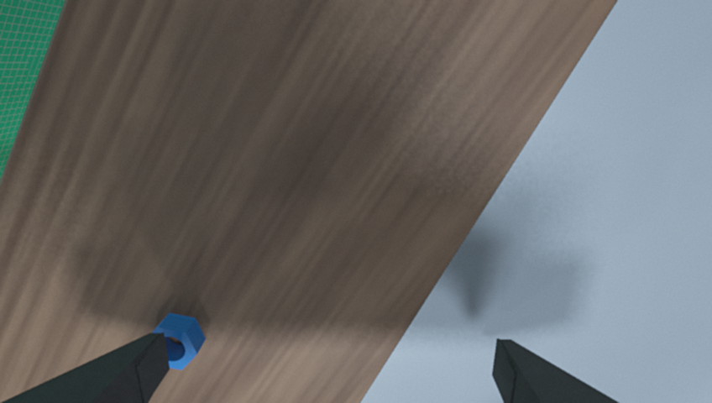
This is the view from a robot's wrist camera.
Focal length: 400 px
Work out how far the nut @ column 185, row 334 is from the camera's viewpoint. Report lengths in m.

I'd say 0.135 meters.

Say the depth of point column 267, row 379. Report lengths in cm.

Looks like 15.1 centimeters.

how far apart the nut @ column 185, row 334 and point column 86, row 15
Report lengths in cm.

My estimate is 10.1 centimeters.

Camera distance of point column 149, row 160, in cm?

About 12.4 centimeters.

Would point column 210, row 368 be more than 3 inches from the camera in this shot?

yes

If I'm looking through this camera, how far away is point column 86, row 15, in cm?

Roughly 11.1 centimeters.

